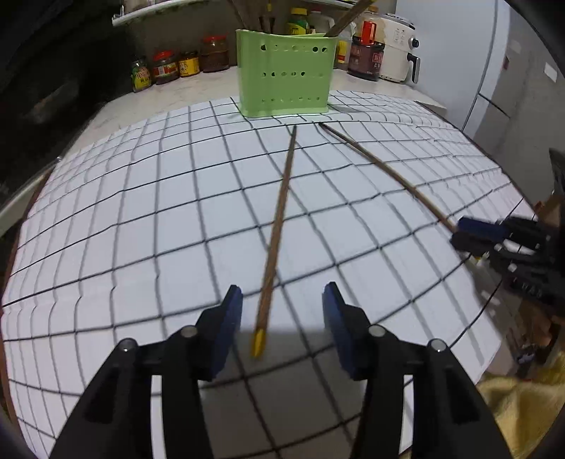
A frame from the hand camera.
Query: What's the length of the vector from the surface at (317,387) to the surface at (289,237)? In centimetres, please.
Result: Somewhere around 10.2 cm.
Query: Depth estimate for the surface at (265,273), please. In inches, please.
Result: Estimated at 5.4 in.
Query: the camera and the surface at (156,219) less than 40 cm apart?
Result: Yes.
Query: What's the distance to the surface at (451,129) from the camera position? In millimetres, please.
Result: About 362 mm from the camera.
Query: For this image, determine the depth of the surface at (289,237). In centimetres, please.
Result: About 15.6 cm from the camera.
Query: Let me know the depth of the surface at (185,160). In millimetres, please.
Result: Approximately 208 mm.
